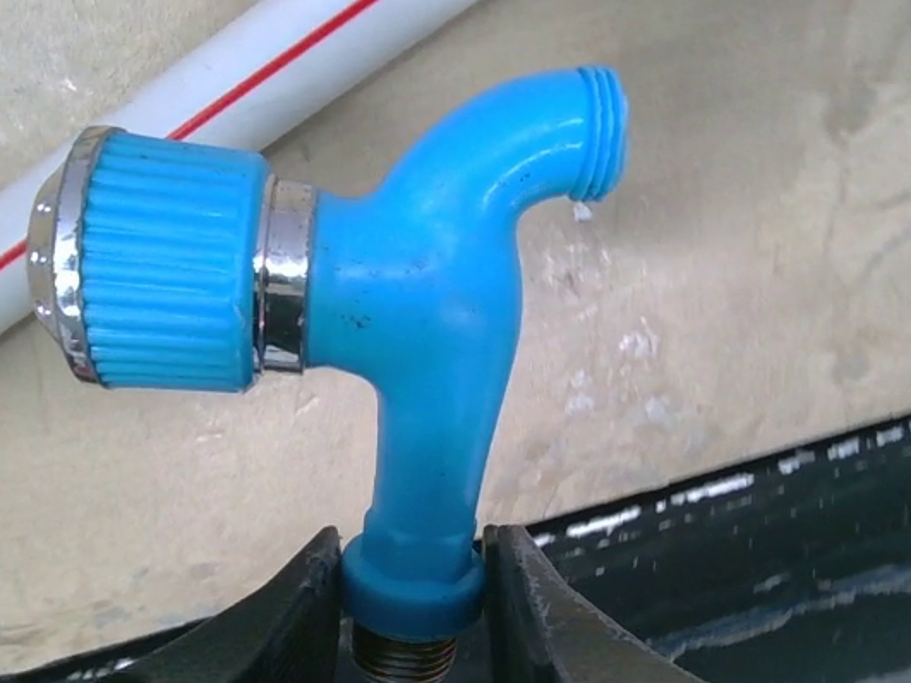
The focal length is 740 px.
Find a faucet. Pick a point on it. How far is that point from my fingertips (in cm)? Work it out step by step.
Where the fingertips would meet: pixel (428, 544), depth ≈ 14.8 cm
Faucet: pixel (217, 275), depth ≈ 9.5 cm
Ahead = object depth − fingertip depth = 9.5 − 14.8 = -5.3 cm
Right of the fingertips ≈ -2.5 cm
Down from the fingertips ≈ -4.3 cm
Distance = √(ahead² + right² + down²) = √((-5.3)² + (-2.5)² + (-4.3)²) = 7.3 cm
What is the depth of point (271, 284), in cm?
9.9
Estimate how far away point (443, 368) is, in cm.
11.0
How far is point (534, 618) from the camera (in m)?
0.10
